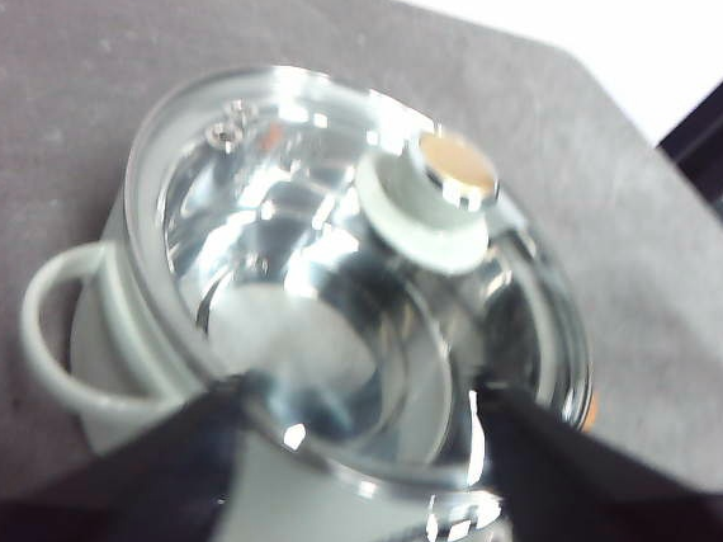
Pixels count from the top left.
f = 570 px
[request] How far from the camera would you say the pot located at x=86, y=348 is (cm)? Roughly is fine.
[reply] 25 cm
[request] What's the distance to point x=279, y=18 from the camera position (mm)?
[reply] 660 mm
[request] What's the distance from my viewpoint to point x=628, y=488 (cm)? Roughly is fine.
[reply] 8 cm
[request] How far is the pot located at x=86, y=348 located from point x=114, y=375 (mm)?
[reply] 35 mm
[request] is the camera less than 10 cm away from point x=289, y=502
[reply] no
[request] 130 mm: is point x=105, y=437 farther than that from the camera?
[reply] yes
